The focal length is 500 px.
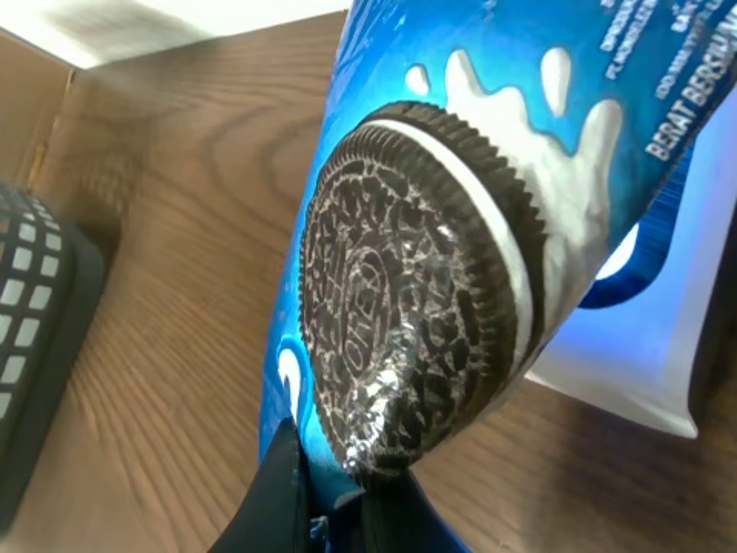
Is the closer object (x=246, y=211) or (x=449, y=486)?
(x=449, y=486)

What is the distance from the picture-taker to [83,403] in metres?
0.416

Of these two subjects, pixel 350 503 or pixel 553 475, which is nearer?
pixel 350 503

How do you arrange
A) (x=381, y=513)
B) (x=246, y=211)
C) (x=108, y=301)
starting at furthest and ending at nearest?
(x=108, y=301) → (x=246, y=211) → (x=381, y=513)

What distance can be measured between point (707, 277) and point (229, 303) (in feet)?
0.855

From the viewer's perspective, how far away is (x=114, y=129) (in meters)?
0.539

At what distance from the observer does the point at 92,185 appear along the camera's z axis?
541 millimetres

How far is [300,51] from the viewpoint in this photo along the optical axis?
32.8 centimetres

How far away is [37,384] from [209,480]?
0.836ft

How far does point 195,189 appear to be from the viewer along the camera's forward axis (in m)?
0.377

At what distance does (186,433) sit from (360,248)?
0.284m

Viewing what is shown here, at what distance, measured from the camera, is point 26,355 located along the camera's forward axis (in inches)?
16.09

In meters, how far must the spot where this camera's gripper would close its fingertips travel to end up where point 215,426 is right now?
0.219

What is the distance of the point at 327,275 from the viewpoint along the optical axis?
74mm

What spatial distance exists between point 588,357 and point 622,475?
0.064m

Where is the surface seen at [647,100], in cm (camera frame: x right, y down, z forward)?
(2.9, -1.8, 5.5)

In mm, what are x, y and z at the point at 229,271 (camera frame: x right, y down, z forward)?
(-91, -4, 320)

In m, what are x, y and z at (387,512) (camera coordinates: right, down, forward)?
(0.002, 0.030, 0.064)

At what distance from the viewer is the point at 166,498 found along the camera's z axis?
0.305 meters

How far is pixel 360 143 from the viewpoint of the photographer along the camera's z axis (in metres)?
0.071

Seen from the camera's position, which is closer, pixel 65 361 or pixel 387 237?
pixel 387 237

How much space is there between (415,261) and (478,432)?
0.145 meters

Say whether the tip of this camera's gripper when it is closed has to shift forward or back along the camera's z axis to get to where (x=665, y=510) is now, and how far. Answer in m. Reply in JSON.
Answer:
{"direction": "forward", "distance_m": 0.055}

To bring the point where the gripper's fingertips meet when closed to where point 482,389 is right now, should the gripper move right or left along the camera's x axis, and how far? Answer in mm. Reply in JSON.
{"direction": "right", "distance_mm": 23}

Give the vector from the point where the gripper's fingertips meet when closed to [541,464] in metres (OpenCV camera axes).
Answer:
(0.067, 0.029, 0.079)

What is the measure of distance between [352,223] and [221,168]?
0.315 metres

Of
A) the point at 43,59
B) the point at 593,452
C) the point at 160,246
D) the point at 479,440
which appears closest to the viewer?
the point at 593,452
